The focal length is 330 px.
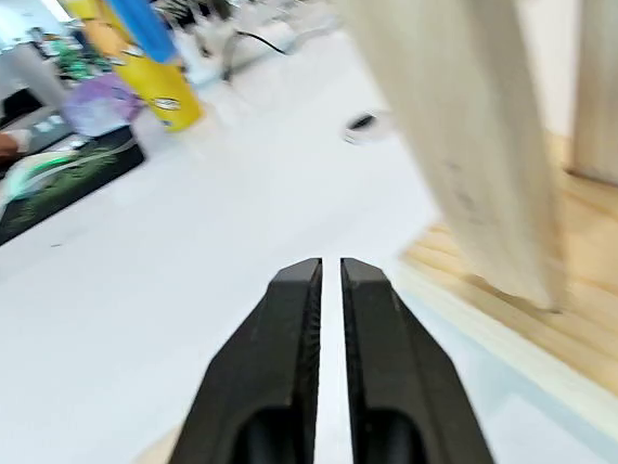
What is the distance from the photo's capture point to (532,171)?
0.08 metres

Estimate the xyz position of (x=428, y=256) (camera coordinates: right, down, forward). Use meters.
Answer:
(0.060, 0.012, 0.161)

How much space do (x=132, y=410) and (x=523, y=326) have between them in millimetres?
207

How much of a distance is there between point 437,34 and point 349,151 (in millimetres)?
254

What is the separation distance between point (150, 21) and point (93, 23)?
2.78 inches

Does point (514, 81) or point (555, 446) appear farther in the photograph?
point (555, 446)

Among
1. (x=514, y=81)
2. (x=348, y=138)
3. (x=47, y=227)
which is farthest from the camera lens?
(x=47, y=227)

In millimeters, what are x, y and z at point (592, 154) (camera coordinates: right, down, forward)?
(142, -39, 159)

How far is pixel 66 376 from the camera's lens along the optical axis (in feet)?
0.75

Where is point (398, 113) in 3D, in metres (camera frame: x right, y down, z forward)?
(0.024, -0.032, 0.089)

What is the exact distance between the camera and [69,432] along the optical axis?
195 millimetres

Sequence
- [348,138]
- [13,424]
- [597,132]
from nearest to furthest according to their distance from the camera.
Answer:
[597,132], [13,424], [348,138]

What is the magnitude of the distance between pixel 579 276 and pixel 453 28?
120mm

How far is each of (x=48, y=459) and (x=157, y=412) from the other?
69mm

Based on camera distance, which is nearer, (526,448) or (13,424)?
(526,448)

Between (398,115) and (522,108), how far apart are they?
29 millimetres

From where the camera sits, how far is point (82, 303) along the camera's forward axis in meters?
0.28

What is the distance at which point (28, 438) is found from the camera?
201 mm

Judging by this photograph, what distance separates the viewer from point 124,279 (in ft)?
0.95

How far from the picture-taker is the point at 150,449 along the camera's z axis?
6.67 inches

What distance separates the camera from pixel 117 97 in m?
0.65

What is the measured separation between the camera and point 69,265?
34.0cm

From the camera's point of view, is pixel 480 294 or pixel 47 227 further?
pixel 47 227
